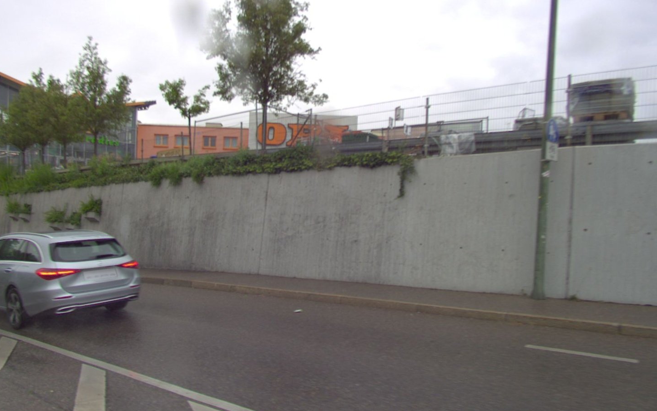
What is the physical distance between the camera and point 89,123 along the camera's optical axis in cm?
2000

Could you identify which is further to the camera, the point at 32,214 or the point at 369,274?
the point at 32,214

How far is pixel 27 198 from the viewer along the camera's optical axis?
20.8m

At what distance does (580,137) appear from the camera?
880cm

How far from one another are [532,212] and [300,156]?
5.31 meters

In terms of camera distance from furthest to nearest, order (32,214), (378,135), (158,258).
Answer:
(32,214) → (378,135) → (158,258)

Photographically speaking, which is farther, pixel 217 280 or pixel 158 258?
pixel 217 280

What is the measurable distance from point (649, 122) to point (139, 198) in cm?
1345

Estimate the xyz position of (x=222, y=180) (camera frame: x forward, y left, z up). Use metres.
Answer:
(12.61, 3.01, 0.69)

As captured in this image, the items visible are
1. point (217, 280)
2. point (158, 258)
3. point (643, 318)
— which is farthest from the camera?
point (217, 280)

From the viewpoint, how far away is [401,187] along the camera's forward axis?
379 inches

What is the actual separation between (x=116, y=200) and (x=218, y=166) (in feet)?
17.1

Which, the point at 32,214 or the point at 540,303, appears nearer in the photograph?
the point at 540,303

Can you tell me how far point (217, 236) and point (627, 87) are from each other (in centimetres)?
960

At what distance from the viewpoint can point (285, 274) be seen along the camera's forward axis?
10885 millimetres

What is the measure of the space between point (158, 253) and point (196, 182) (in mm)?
7228

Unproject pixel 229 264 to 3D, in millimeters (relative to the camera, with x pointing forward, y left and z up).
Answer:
(12095, 2711, -1571)

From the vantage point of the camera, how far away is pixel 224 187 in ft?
41.1

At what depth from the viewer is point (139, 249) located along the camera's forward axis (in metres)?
6.13

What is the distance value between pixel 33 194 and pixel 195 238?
12.5 metres

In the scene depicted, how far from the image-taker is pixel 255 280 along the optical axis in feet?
33.7

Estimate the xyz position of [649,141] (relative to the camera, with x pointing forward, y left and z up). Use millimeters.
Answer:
(7518, -4902, 939)

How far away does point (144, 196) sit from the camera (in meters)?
14.6
